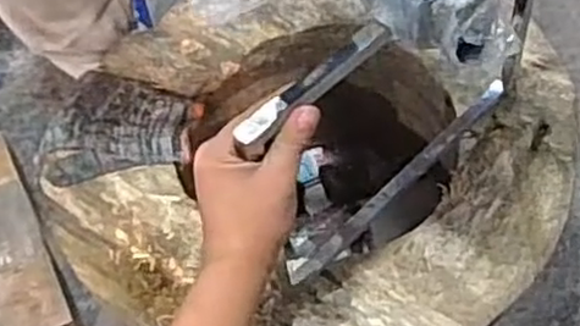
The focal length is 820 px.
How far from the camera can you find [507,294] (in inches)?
29.46

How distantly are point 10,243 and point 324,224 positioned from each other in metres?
0.449

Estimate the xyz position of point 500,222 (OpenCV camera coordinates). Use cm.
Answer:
(21.3, 6.1, 81.1)

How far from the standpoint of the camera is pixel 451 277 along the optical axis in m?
0.771

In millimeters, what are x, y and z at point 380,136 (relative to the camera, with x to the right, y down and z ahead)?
(129, -38, 1156)

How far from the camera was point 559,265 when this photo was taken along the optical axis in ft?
3.811

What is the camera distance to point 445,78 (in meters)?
0.890

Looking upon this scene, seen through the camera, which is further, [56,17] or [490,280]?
[56,17]

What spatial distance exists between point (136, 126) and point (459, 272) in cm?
37.2

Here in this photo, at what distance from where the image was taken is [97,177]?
0.851 m

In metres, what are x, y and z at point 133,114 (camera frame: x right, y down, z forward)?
(-0.163, -0.051, 0.906)

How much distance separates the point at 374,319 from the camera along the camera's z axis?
742 mm

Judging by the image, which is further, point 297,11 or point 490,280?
point 297,11

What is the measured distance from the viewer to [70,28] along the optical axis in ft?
3.294

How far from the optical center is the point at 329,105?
114.7 cm

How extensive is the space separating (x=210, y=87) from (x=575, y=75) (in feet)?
2.360

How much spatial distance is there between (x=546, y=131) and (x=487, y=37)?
1.149ft

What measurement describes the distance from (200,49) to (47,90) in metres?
0.582

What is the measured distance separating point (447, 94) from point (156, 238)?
1.137 ft

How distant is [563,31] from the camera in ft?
4.717
